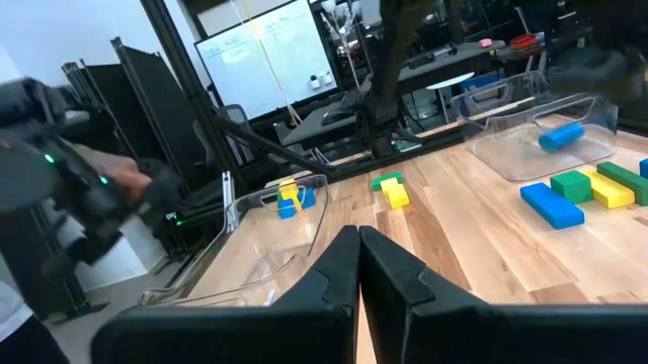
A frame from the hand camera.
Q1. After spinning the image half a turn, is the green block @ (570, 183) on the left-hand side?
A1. yes

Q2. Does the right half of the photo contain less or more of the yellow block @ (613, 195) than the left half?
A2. more

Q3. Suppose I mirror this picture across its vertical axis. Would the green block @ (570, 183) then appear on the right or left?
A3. left

